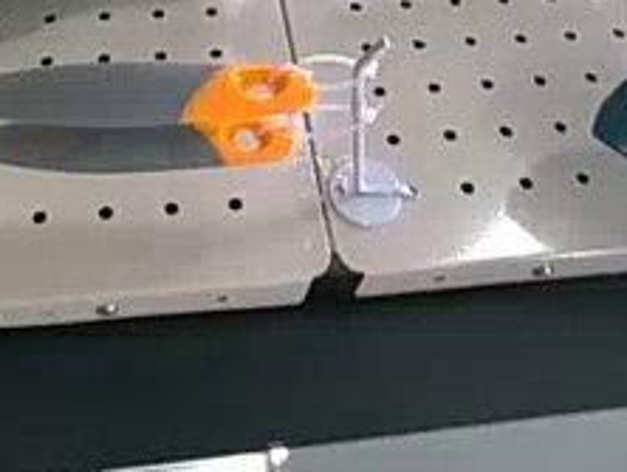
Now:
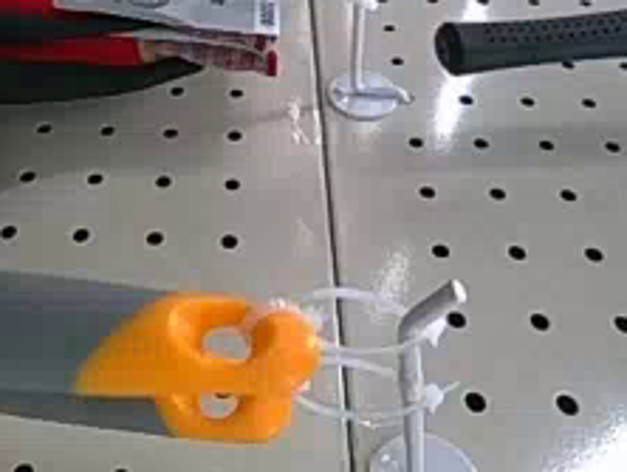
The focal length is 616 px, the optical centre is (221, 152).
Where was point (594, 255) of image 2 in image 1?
[470, 42]
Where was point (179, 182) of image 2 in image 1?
[170, 13]
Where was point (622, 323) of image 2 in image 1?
[486, 83]
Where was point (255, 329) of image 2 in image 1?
[276, 80]
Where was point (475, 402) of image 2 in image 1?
[393, 140]
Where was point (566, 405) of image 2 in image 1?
[449, 135]
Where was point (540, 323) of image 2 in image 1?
[434, 88]
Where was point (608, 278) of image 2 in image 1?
[478, 56]
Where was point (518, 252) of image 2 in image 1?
[419, 44]
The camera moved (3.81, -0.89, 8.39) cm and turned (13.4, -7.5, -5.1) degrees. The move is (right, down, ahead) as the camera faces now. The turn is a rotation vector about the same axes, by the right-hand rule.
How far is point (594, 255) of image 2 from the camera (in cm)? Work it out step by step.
Same point in image 1: (470, 42)
Lens distortion: small
Without the rotation = (470, 42) rotated by (-13.4, 7.5, 5.1) degrees = (570, 212)
Shift in y = 212 − 255 = -43 px
Pixels from centre = 212 − 152 = 60 px
Depth = (focal length × move down − pixels from centre × move ahead) / shift = (616 × (-0.89) − 60 × 8.39) / (-43) = (-548.24 − 503.4) / (-43) = -1051.64 / (-43) = 24.5 cm
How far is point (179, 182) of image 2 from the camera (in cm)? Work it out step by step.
Same point in image 1: (170, 13)
Lens distortion: small
Without the rotation = (170, 13) rotated by (-13.4, 7.5, 5.1) degrees = (257, 159)
Shift in x = 257 − 179 = 78 px
Pixels from centre = 257 − 221 = 36 px
Depth = (focal length × move right − pixels from centre × move ahead) / shift = (616 × 3.81 − 36 × 8.39) / 78 = (2346.96 − 302.04) / 78 = 2044.92 / 78 = 26.2 cm
